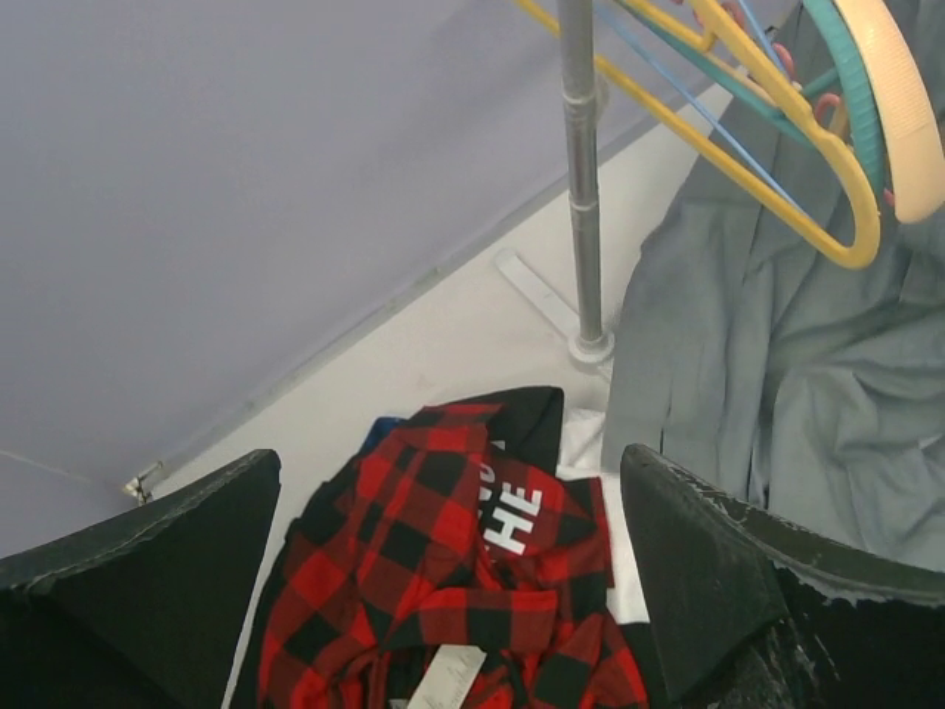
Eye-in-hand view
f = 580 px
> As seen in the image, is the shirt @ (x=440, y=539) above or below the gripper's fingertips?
below
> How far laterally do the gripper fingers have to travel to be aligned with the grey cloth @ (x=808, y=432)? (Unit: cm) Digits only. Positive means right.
+29.2
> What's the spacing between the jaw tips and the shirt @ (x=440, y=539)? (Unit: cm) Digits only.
36.6
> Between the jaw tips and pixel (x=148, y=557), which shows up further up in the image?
the jaw tips
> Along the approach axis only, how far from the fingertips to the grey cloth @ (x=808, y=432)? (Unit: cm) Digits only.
20.0
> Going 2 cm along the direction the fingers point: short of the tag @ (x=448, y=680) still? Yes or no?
yes
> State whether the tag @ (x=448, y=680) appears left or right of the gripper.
left
